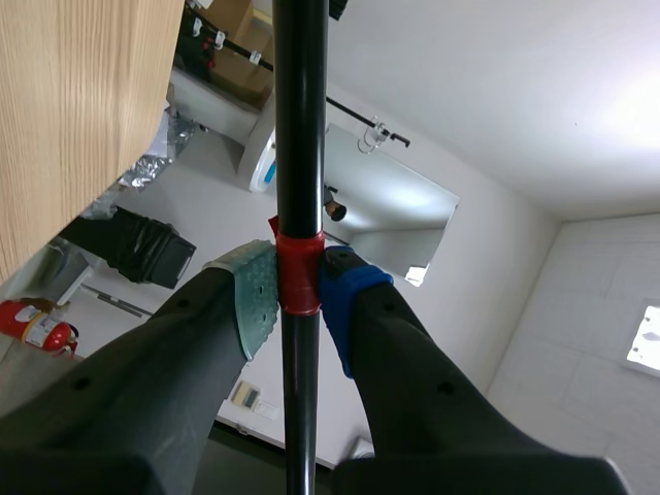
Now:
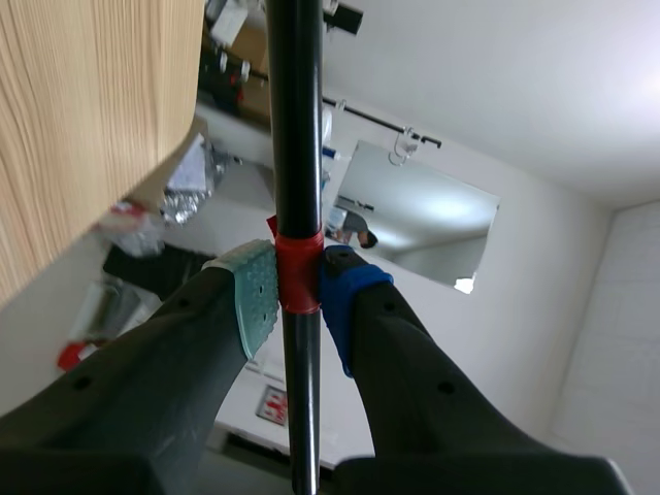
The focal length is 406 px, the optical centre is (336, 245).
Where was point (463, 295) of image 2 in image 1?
[414, 286]
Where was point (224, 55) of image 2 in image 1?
[198, 20]
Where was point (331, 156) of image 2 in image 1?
hidden
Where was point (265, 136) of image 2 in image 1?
[236, 108]
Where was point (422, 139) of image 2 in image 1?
[391, 136]
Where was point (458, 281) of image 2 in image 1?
[411, 268]
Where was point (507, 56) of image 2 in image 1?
[483, 64]
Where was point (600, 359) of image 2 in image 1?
[530, 358]
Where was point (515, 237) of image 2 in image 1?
[468, 237]
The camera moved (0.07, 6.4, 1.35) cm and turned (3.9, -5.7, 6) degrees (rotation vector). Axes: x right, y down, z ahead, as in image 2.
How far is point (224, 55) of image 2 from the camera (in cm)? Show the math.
Same point in image 1: (198, 20)
Lens distortion: small
Without the rotation = (198, 20) rotated by (-3.9, 5.7, -6) degrees = (226, 73)
Shift in y = 73 - 55 = 18 px
Pixels from centre = 73 - 245 = -172 px
Depth = (focal length * move down - pixels from centre * move ahead) / shift = (406 * 6.4 - (-172) * 1.35) / 18 = (2598.4 - (-232.2)) / 18 = 2830.6 / 18 = 157.3 cm
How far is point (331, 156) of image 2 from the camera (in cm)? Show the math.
Same point in image 1: hidden, so can't triangulate
Depth ~ 226.7 cm
